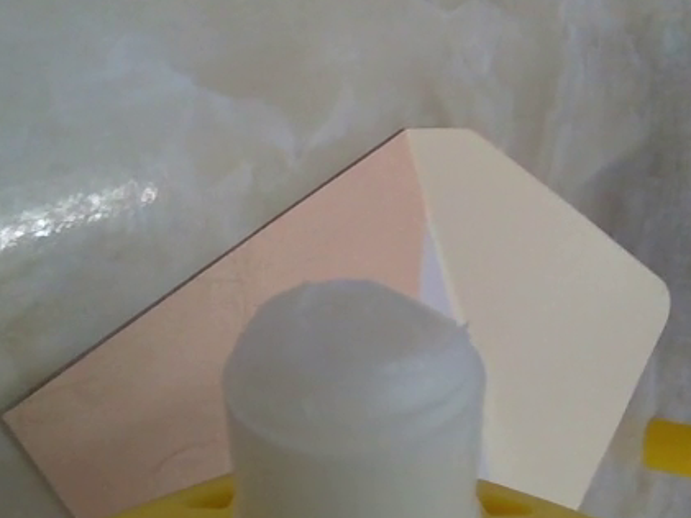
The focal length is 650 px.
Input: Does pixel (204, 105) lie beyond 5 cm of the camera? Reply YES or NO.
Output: YES
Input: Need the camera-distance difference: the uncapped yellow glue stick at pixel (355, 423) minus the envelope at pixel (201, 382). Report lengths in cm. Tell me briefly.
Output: Looks like -7.2 cm.
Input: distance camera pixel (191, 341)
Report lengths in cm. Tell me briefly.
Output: That's 12.2 cm.
